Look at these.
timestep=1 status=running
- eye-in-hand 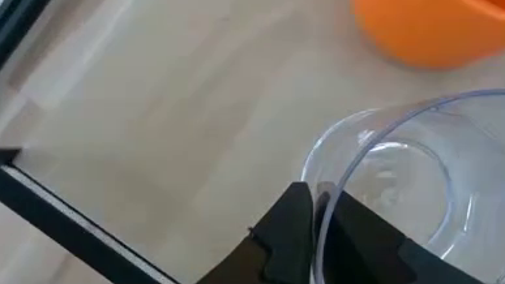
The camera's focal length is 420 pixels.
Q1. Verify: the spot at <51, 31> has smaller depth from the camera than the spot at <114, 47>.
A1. Nope.

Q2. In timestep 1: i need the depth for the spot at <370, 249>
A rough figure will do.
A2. ~7 centimeters.

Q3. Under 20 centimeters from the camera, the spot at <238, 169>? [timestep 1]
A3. Nope.

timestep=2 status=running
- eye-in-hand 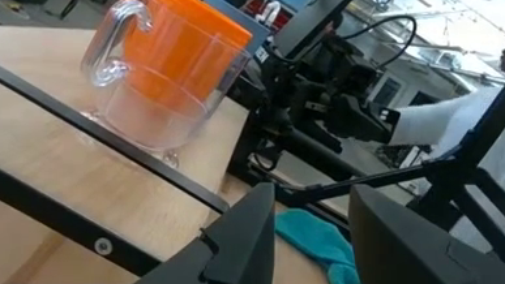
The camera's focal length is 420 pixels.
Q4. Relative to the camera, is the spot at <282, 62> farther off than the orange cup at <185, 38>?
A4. Yep.

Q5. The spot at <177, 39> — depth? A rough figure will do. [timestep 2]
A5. ~29 centimeters.

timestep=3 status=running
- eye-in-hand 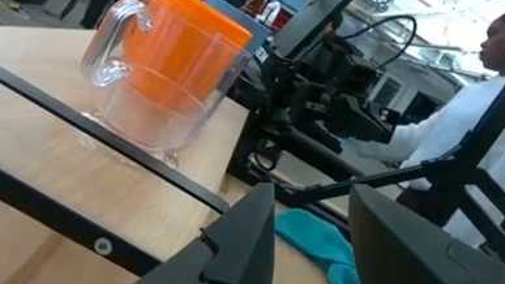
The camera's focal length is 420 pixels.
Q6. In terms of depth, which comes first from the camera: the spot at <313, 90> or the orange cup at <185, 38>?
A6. The orange cup at <185, 38>.

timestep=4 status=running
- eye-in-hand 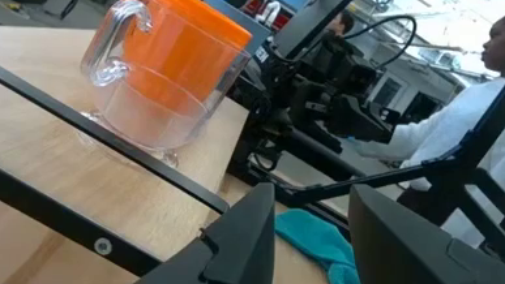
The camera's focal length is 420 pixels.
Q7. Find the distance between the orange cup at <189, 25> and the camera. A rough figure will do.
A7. ~29 centimeters.

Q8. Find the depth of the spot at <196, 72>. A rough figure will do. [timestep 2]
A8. ~30 centimeters.

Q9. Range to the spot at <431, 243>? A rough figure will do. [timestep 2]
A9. ~7 centimeters.

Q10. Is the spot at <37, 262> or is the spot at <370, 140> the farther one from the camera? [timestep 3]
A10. The spot at <370, 140>.

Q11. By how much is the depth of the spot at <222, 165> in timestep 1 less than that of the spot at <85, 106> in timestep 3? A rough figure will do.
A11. 4 centimeters.

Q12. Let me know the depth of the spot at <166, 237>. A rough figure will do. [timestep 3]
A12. ~20 centimeters.

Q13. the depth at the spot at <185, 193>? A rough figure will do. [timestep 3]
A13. ~25 centimeters.

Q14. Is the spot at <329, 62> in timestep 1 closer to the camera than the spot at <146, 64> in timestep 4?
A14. Yep.

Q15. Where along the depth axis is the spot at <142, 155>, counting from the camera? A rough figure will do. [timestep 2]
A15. ~26 centimeters.

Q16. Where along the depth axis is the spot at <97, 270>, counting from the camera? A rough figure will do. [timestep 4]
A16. ~38 centimeters.

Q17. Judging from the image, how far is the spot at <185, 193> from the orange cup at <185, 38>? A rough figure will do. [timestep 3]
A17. ~11 centimeters.

